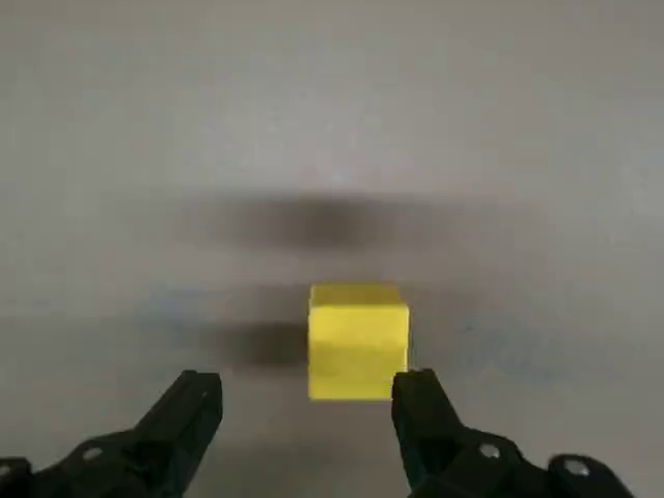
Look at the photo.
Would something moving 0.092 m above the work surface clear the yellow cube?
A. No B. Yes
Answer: B
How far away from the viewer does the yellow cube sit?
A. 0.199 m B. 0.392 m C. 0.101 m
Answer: A
